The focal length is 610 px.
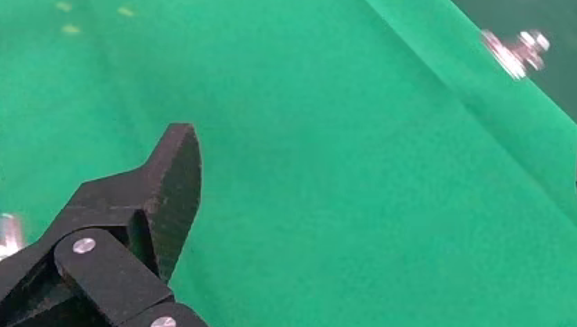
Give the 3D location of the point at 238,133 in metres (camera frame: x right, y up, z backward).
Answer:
(-0.051, 0.033, -0.651)

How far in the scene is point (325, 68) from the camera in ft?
2.238

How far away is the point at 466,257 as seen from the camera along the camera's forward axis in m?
0.518

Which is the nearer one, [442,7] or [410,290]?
[410,290]

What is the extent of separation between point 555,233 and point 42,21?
27.07 inches

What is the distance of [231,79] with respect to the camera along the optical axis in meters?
0.698

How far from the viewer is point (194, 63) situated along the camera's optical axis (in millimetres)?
726

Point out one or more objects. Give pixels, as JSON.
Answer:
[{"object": "metal clip", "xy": [522, 53]}]

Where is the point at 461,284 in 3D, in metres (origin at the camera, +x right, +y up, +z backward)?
(0.146, -0.101, -0.505)

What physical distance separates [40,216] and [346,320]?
32.7cm

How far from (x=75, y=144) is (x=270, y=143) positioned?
217mm

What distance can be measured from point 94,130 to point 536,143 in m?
0.469

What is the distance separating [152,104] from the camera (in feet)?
2.295

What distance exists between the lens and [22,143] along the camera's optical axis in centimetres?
69.6

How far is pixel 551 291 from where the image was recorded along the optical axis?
0.484 metres

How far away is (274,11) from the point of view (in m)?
0.753
